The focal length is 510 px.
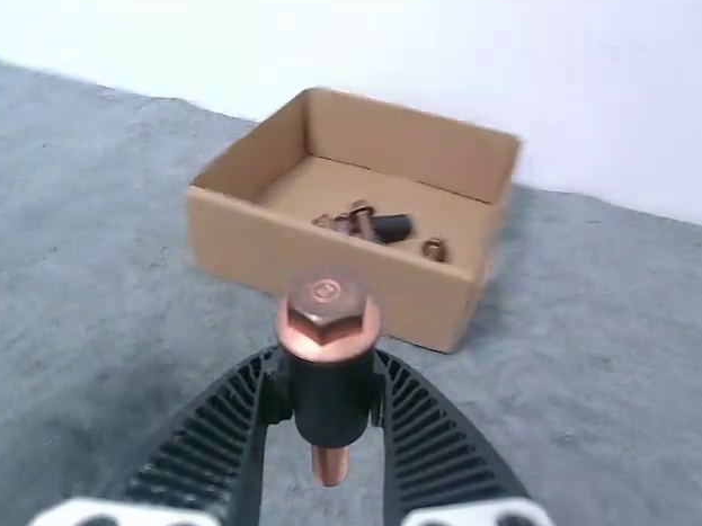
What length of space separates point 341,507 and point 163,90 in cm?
47.1

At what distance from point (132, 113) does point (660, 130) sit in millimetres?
490

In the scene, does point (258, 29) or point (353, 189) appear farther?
point (258, 29)

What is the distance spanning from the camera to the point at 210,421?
98 millimetres

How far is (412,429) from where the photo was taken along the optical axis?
0.098 metres

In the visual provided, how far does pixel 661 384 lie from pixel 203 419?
31.7 cm

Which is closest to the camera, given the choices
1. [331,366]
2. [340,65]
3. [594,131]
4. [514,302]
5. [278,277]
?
[331,366]

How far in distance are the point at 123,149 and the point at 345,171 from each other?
20.2cm

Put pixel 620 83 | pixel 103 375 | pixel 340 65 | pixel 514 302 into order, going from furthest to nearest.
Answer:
1. pixel 340 65
2. pixel 620 83
3. pixel 514 302
4. pixel 103 375

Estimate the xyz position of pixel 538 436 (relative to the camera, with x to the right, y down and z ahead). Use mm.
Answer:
(105, 98, 285)

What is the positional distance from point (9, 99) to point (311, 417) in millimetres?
556

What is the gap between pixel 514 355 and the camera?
32.6cm

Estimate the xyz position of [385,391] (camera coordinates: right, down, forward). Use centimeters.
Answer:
(0.8, 2.8, 11.0)

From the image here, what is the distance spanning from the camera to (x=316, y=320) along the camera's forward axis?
0.099 metres

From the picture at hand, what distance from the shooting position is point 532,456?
0.906 ft

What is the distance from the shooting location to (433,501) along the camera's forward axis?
0.267ft

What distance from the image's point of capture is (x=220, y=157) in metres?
0.353

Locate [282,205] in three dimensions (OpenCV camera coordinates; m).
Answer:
(-0.056, -0.047, 0.418)

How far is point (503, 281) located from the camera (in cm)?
37.6

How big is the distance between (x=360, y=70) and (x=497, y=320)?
27.0 cm

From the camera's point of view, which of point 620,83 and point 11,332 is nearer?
point 11,332

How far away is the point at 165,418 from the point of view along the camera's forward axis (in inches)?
10.90
